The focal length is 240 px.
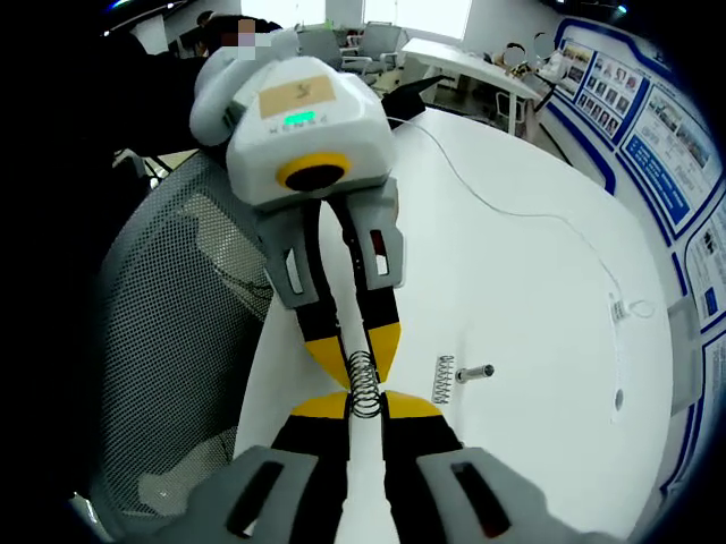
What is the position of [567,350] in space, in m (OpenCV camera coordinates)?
(0.290, 0.102, 0.245)

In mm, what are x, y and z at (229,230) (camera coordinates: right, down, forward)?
(-153, -56, 232)

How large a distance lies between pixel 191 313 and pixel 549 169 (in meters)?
0.795

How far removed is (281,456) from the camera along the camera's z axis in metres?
0.050

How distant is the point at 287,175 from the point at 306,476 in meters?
0.091

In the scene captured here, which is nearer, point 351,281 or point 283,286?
point 283,286

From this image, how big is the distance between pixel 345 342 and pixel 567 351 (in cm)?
31.4

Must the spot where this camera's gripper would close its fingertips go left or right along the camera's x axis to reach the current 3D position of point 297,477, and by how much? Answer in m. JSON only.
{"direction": "left", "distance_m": 0.022}

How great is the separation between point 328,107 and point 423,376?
0.788 feet

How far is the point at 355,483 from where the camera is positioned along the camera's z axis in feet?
0.575

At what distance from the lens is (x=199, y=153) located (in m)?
0.165

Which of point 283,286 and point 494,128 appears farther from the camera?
point 494,128

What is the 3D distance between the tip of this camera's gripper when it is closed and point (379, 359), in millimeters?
22

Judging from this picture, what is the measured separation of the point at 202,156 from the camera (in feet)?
0.558

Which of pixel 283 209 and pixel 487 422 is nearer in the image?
pixel 283 209

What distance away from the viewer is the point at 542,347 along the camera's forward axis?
24.7 centimetres

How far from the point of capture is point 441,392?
222 mm

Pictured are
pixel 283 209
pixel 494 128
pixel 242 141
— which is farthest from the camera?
pixel 494 128

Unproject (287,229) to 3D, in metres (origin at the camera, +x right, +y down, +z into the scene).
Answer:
(-0.044, -0.028, 0.126)

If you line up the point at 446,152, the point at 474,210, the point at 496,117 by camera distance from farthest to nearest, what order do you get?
the point at 496,117 > the point at 446,152 > the point at 474,210

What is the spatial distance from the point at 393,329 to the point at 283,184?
0.326ft

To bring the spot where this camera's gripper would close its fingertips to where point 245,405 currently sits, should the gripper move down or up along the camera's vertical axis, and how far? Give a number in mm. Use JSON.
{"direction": "down", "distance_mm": 69}

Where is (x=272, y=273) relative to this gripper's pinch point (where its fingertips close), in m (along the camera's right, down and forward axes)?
(-0.058, -0.066, 0.004)

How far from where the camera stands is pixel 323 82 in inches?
2.41

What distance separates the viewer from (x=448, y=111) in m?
1.942

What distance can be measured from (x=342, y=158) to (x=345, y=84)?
3.0 centimetres

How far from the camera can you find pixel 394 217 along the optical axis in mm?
132
